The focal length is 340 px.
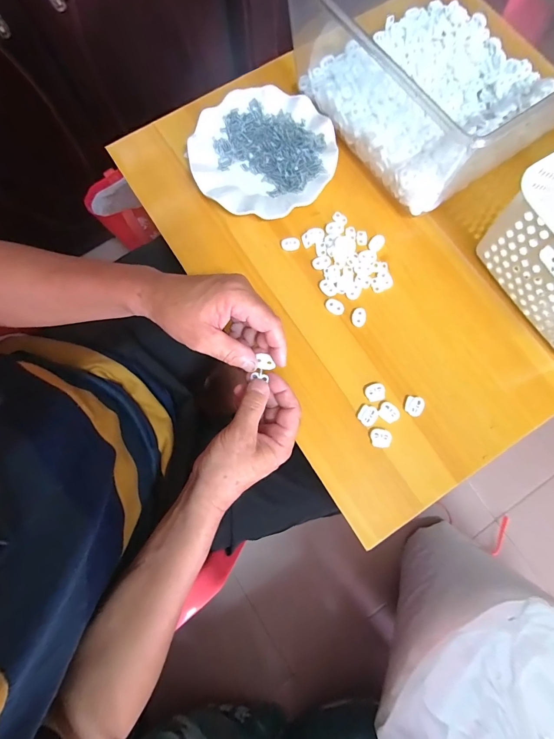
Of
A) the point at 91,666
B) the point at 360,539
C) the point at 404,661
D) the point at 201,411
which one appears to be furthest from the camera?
the point at 404,661

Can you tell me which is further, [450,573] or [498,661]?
[450,573]

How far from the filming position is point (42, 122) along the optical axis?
61.7 cm

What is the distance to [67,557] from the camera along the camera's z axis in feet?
0.830

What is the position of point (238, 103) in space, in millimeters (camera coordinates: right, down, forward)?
(-51, -350, 444)

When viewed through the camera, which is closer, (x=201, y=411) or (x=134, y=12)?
(x=201, y=411)

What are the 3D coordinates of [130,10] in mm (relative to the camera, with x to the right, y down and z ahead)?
(-258, -633, 596)

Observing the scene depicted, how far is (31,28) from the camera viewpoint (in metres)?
0.558

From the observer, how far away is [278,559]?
83.0 cm

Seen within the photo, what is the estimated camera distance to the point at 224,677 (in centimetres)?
71.1

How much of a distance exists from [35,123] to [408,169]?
2.189 ft

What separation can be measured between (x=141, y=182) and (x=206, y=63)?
1.671 ft

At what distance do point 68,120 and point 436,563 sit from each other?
3.939 feet

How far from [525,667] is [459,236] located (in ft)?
1.533

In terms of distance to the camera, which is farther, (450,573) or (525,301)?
(450,573)

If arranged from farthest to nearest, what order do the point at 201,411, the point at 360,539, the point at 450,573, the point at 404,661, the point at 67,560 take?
1. the point at 450,573
2. the point at 404,661
3. the point at 201,411
4. the point at 360,539
5. the point at 67,560

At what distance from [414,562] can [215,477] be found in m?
0.620

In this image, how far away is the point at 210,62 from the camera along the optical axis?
0.727 meters

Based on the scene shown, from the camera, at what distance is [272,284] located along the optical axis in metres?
0.425

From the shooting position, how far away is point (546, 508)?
1.011 m

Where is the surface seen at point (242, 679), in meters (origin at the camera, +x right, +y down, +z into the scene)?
(-0.074, 0.656, 0.715)

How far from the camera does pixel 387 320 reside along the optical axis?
15.72 inches

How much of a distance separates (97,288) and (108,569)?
0.871 ft
